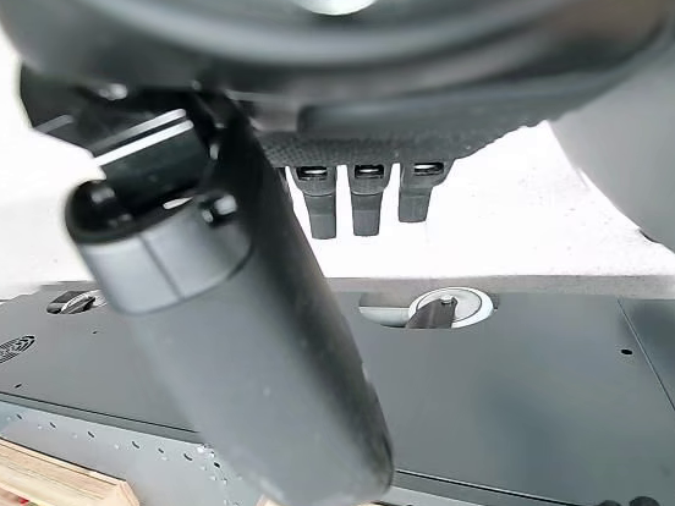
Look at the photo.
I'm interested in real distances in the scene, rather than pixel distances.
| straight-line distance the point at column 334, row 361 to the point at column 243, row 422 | 0.021 m |
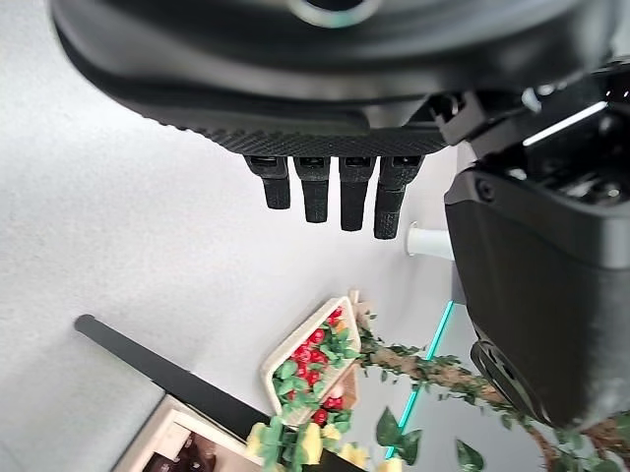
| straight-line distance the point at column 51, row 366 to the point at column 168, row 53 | 0.689 m |
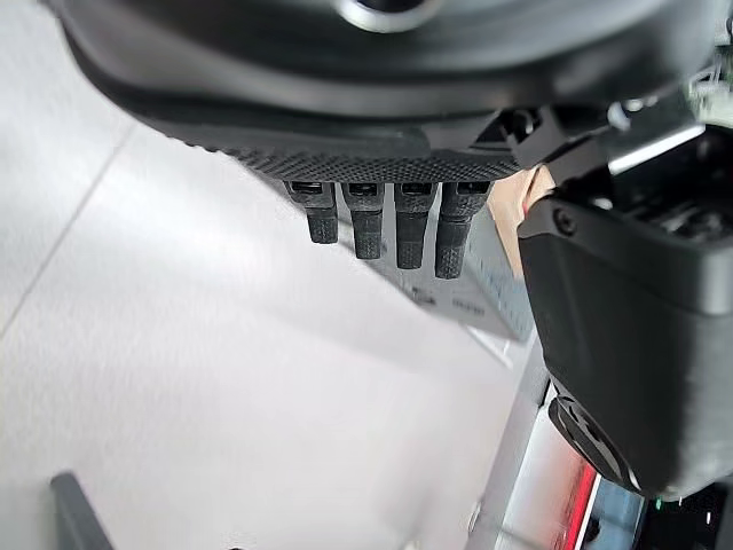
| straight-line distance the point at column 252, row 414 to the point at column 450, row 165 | 0.924 m |
